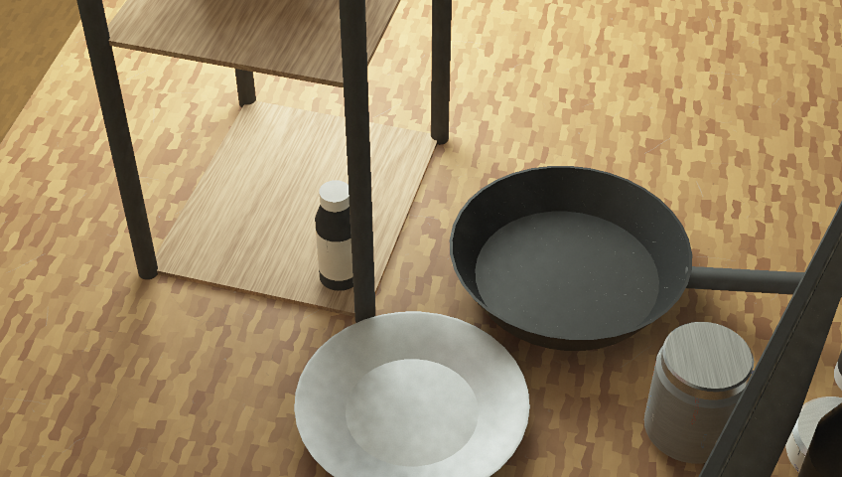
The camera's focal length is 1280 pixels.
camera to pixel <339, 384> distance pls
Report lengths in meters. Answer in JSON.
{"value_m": 1.20}
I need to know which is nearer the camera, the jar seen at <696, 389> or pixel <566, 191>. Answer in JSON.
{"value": "jar seen at <696, 389>"}
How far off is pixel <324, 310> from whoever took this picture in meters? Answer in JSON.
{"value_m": 1.27}
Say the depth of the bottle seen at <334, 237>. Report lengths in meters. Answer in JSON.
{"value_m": 1.23}
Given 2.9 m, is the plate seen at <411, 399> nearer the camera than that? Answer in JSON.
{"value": true}
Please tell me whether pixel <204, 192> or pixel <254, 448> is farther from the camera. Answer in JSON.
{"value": "pixel <204, 192>"}
